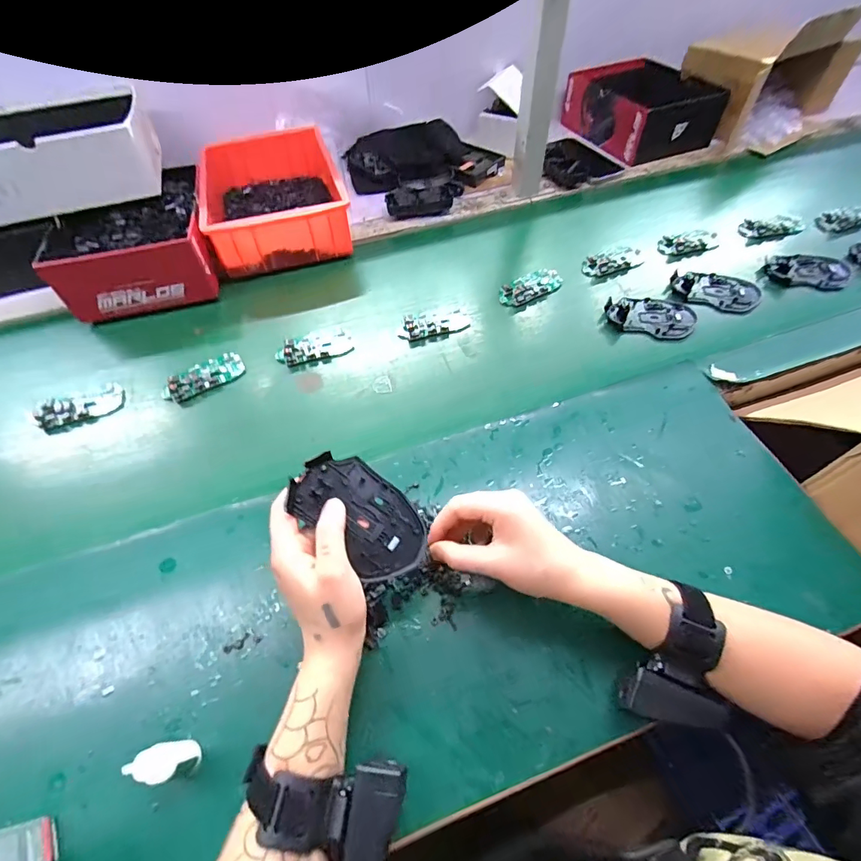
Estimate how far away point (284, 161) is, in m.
0.660
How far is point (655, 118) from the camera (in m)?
0.800
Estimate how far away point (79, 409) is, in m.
0.518
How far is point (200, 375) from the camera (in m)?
0.542
